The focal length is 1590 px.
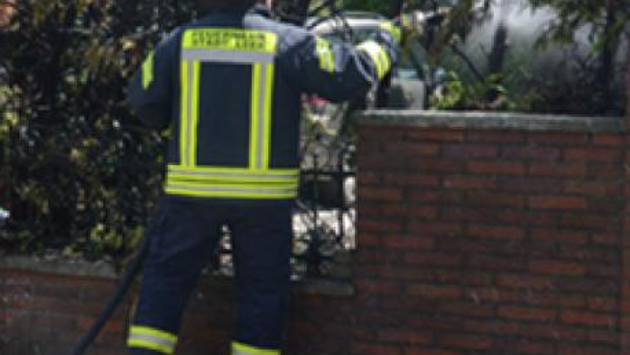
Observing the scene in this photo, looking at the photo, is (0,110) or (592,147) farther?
(0,110)

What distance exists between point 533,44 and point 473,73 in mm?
299

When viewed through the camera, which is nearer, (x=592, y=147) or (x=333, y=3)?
(x=592, y=147)

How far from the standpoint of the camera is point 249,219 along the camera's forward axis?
21.7ft

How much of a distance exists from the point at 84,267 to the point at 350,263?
4.07 ft

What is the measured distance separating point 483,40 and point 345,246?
3.74 ft

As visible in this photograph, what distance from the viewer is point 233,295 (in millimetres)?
7084

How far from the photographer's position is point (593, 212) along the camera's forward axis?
6481mm

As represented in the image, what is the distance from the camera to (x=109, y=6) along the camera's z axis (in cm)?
771

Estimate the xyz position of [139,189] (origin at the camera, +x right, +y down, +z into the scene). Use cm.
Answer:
(-83, 6, 753)

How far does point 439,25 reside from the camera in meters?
7.15

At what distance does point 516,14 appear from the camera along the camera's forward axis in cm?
723

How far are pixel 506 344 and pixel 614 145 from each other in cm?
94

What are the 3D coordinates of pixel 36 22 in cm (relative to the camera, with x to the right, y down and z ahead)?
(-136, -75, 769)

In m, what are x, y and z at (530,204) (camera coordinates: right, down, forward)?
(0.87, 0.11, 6.55)

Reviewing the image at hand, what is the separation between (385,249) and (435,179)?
38 centimetres

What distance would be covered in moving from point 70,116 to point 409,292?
80.2 inches

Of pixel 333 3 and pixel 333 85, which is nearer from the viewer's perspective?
pixel 333 85

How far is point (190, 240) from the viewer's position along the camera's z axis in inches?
262

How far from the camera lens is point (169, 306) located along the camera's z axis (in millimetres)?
6715

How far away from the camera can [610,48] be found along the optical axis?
6.75m
